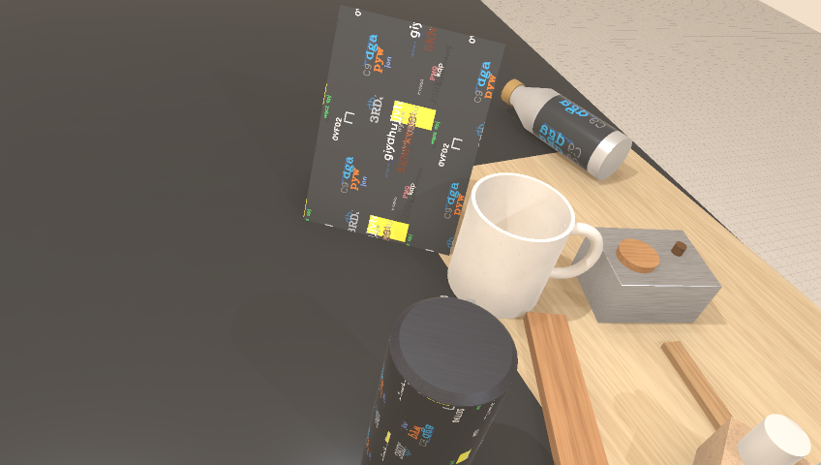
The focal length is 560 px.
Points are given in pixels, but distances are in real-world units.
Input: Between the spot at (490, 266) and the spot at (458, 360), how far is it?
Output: 16.2 cm.
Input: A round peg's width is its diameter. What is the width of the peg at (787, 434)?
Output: 2.7 cm.
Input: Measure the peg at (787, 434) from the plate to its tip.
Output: 2.9 cm.
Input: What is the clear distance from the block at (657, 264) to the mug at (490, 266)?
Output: 0.5 cm.
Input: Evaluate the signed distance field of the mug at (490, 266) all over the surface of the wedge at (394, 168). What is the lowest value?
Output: 0.5 cm.
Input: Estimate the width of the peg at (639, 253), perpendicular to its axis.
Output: 3.4 cm.
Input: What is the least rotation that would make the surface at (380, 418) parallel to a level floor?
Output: 90 degrees.
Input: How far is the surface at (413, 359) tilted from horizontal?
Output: 0 degrees.
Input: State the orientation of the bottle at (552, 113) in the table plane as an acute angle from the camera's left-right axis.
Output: 51 degrees.
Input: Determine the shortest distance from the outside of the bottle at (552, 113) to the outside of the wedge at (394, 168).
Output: 16.1 cm.
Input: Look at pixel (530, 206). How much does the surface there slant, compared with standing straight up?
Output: 0 degrees.
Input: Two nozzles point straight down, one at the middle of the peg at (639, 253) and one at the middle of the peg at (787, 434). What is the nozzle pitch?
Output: 17.0 cm.
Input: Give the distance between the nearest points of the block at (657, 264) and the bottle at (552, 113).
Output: 12.2 cm.
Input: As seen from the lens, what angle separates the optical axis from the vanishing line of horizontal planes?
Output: 42 degrees.
